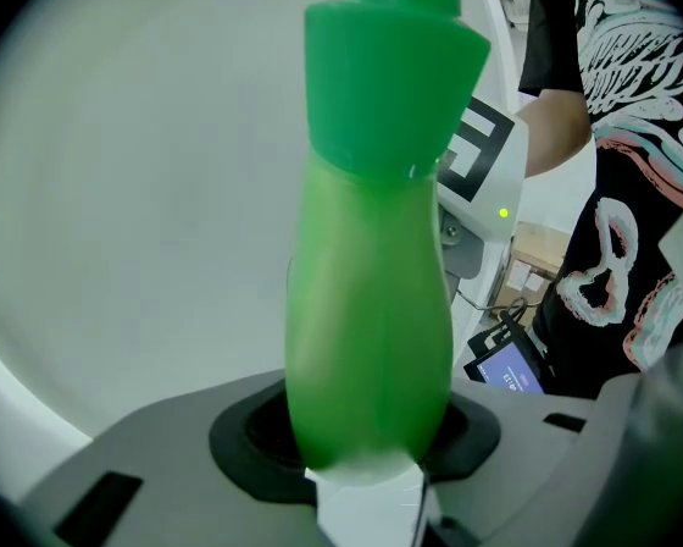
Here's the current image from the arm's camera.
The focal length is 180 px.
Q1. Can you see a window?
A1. No

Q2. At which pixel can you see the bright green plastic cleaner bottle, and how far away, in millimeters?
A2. <366, 296>, 50mm

